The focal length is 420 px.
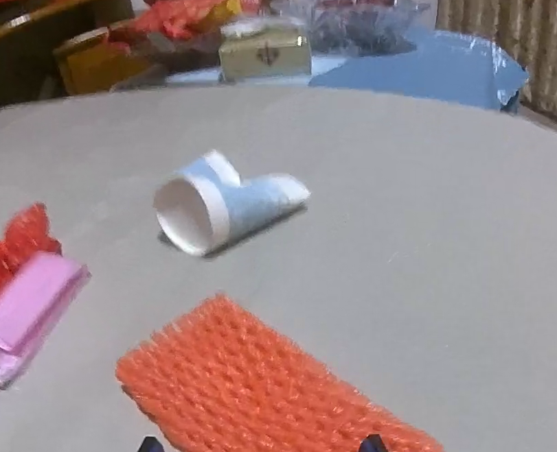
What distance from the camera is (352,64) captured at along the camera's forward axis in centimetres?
59.1

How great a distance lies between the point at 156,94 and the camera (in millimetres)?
567

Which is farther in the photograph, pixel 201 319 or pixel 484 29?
pixel 484 29

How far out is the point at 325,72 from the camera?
0.556 meters

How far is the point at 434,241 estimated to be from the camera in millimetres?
243

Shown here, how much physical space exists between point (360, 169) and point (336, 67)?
0.320 meters

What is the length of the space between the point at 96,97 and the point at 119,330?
1.816 feet

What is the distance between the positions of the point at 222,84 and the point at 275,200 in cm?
35.7

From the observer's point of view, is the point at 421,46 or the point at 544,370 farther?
the point at 421,46

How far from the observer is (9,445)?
154 millimetres

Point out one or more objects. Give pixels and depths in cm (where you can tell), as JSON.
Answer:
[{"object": "orange foam net", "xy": [261, 416]}, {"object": "pink bag", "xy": [28, 314], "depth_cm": 20.5}]

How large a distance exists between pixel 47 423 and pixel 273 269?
0.479 ft

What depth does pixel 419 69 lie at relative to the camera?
571mm

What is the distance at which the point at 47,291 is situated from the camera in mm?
220

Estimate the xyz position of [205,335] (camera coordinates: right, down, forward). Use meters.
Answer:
(-0.033, 0.048, 0.183)

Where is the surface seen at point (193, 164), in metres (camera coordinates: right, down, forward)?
(-0.057, -0.043, 0.282)

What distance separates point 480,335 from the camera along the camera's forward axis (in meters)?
0.184

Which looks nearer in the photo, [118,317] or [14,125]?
[118,317]
